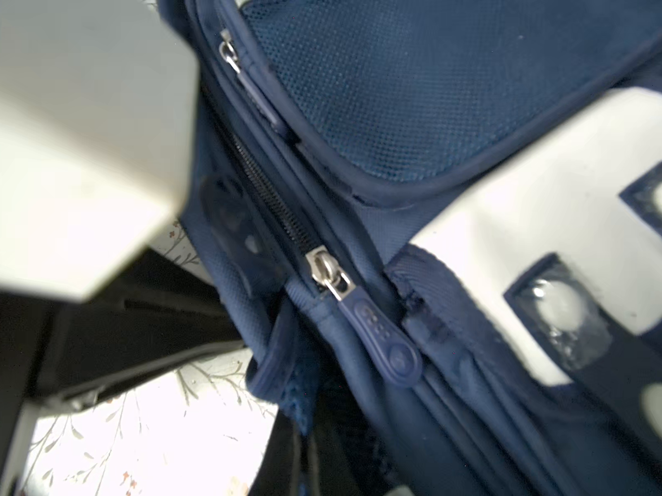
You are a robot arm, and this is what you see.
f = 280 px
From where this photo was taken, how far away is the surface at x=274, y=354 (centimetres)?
8
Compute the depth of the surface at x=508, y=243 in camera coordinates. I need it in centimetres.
9
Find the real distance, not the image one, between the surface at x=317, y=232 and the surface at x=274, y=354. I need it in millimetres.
39
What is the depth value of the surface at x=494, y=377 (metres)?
0.08
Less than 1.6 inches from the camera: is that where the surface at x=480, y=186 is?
No.
